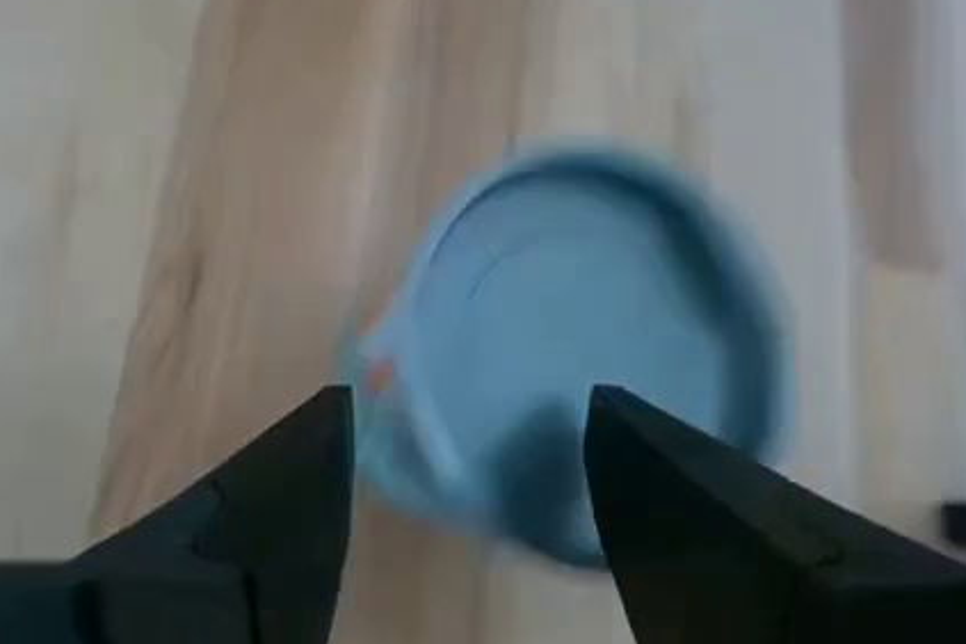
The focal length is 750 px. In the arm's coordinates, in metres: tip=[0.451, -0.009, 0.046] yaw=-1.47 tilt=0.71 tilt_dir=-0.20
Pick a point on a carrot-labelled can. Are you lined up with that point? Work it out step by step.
Carrot-labelled can: pixel (599, 339)
Going straight down, the gripper lands at: (473, 422)
Error right in the image ≈ 0.017 m
Error up in the image ≈ 0.011 m
Image right, in the arm's axes = (cos(yaw), sin(yaw)) = (cos(-1.47), sin(-1.47)) = (0.101, -0.995)
Image up, in the arm's axes = (-sin(yaw), cos(yaw)) = (0.995, 0.101)
Move = error right × image right + error up × image up = 0.017 × (0.101, -0.995) + 0.011 × (0.995, 0.101) = (0.013, -0.016) m
Target = tip + move = (0.451, -0.009) + (0.013, -0.016) = (0.464, -0.025) m
Length of the move = √(0.013² + (-0.016)²) = 0.021 m
Lined up (within 0.02 m)? 0.021 ≥ 0.02, so no
